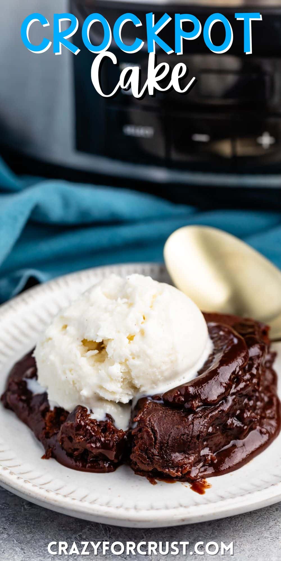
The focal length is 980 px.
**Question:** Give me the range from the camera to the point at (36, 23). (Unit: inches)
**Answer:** approximately 18.3 in

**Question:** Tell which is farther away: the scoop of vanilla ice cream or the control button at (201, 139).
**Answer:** the control button

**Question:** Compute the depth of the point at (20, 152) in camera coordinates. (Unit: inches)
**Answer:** approximately 20.4 in

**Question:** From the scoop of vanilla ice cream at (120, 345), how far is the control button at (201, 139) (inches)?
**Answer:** approximately 6.1 in

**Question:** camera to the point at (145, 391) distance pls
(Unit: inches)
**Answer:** approximately 13.5 in

